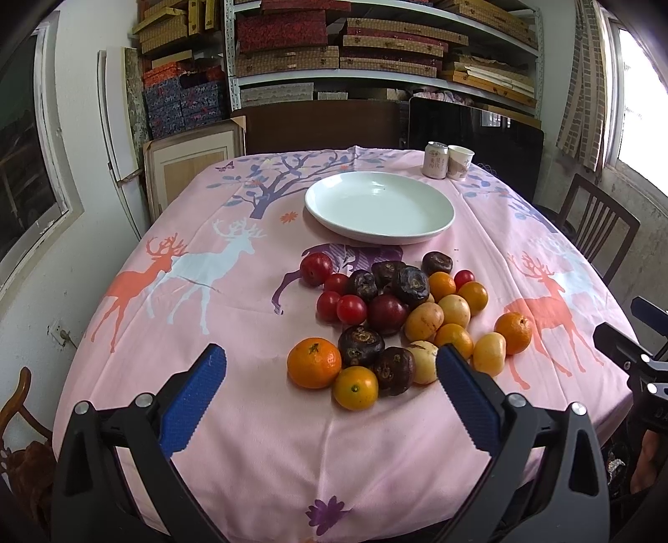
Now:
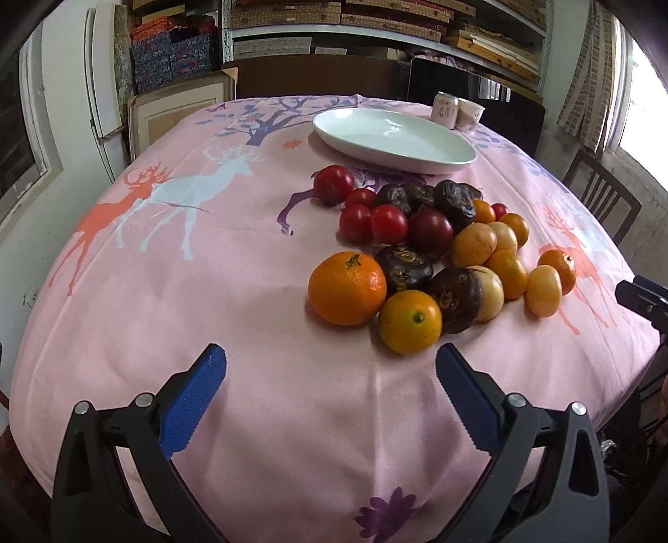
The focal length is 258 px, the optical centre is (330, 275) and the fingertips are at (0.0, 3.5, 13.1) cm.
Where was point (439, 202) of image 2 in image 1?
[394, 288]
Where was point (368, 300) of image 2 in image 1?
[323, 375]
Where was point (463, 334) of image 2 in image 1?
[405, 394]
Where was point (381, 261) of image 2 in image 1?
[342, 341]
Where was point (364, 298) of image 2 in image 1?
[320, 374]
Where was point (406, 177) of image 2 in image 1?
[384, 250]
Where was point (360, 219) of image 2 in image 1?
[331, 304]
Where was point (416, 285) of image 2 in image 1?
[365, 360]
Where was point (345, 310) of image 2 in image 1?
[309, 381]
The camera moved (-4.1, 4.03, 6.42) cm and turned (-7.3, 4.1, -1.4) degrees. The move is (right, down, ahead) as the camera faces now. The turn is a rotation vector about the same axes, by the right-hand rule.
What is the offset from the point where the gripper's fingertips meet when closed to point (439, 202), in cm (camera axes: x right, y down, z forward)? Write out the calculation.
Same point in image 1: (394, 288)
Lens distortion: too large to triangulate
Depth by eye ≈ 18.7 cm
Right of the camera ≈ 8.7 cm
Down from the camera ≈ -5.8 cm
Offset = (right, down, depth) − fingertips = (8.7, -5.8, 18.7) − (0.0, 3.5, 13.1) = (8.7, -9.3, 5.6) cm
Between the fingers? no
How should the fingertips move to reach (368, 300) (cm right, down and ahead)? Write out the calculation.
Same point in image 1: (323, 375)
Lens distortion: small
With the camera's turn undone = (323, 375) rotated by (7.3, -4.1, 1.4) degrees = (303, 339)
Disparity in x = 303 − 368 = -65 px
Pixels from centre = 303 − 330 = -27 px
Depth = (focal length × move right − pixels from centre × move ahead) / disparity = (258 × (-4.1) − (-27) × 6.42) / (-65) = (-1057.8 − (-173.34)) / (-65) = -884.46 / (-65) = 13.6 cm
Right of the camera = (x − centre x) × depth / focal length = (368 − 330) × 13.6 / 258 = 2.0 cm
Down from the camera = (y − centre y) × depth / focal length = (300 − 275) × 13.6 / 258 = 1.3 cm
Offset = (right, down, depth) − fingertips = (2.0, 1.3, 13.6) − (0.0, 3.5, 13.1) = (2.0, -2.2, 0.5) cm
Between the fingers? no
